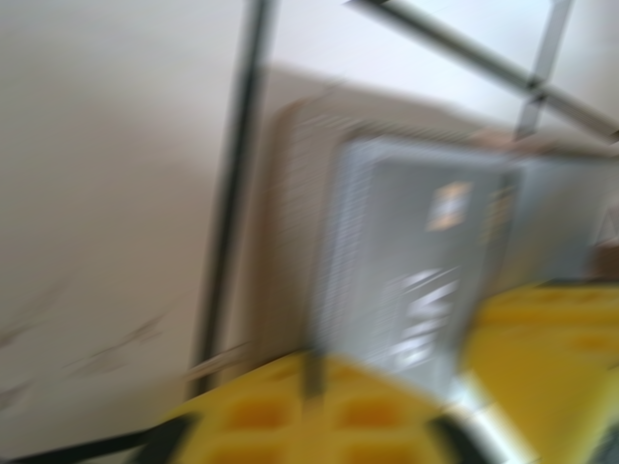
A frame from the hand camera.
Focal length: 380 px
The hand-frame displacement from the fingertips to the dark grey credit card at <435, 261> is 3.3 centimeters to the right, 2.0 centimeters up and 2.0 centimeters forward.
